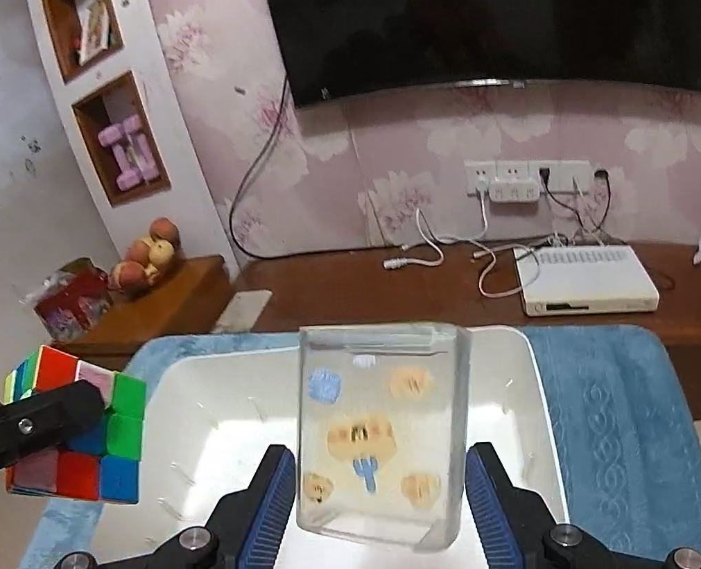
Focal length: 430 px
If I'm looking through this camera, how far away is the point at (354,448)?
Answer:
0.109 metres
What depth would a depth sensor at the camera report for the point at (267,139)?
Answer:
1.141 metres
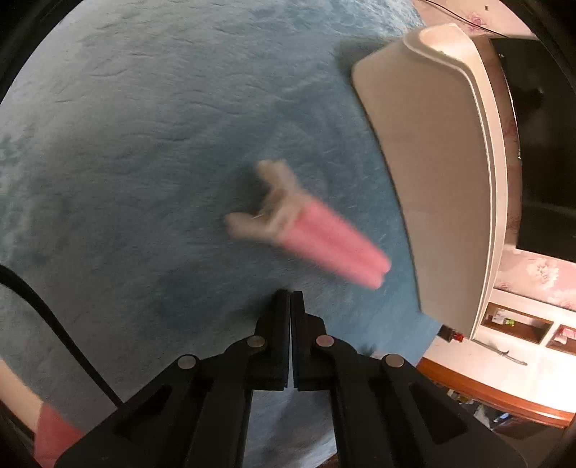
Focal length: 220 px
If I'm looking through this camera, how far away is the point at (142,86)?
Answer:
0.058 metres
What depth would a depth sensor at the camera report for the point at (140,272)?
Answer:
0.074 metres
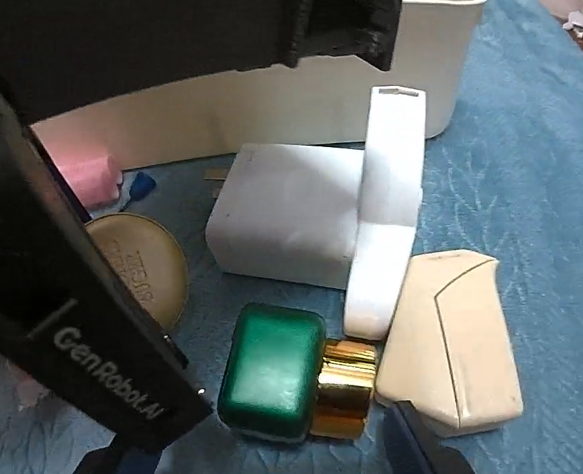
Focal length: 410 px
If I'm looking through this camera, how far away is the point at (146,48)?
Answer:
0.054 metres
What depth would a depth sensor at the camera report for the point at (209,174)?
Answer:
0.207 metres
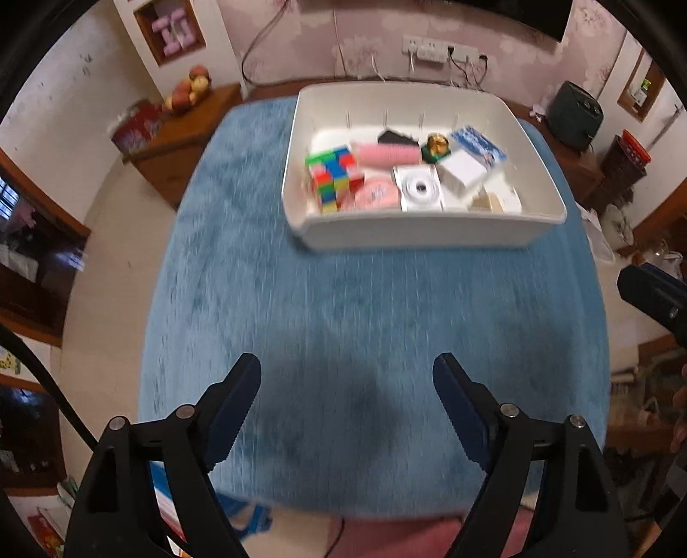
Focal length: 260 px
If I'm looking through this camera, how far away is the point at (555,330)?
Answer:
0.247 metres
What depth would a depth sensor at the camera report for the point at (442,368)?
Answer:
0.102 metres
